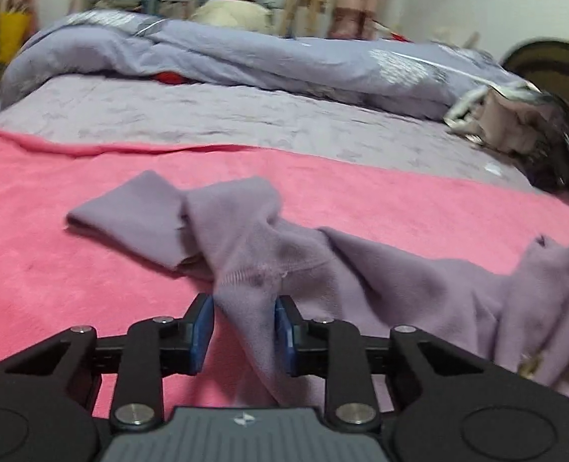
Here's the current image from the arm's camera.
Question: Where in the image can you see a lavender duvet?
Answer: (x=245, y=59)

